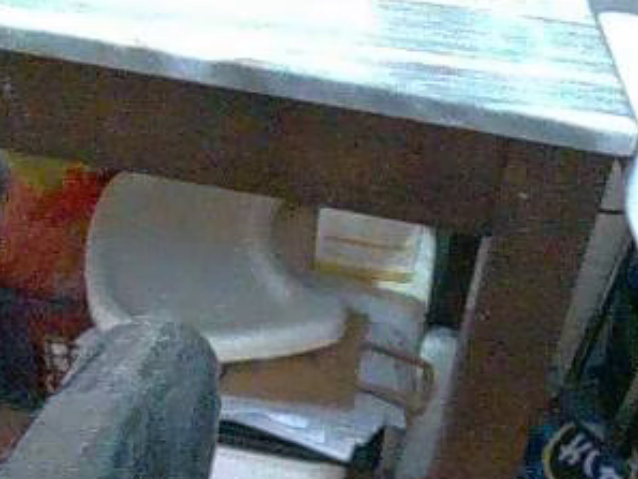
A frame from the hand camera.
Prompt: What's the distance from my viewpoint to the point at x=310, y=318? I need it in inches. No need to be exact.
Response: Around 39 inches.

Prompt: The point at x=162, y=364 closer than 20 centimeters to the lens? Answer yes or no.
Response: Yes.

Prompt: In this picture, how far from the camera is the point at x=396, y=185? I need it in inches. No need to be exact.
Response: Around 20 inches.

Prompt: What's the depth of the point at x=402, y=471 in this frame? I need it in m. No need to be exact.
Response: Around 0.97 meters.

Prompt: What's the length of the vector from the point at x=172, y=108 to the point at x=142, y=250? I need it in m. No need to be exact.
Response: Around 0.58 meters.

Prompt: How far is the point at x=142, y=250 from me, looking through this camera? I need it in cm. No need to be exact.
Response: Around 107 centimeters.

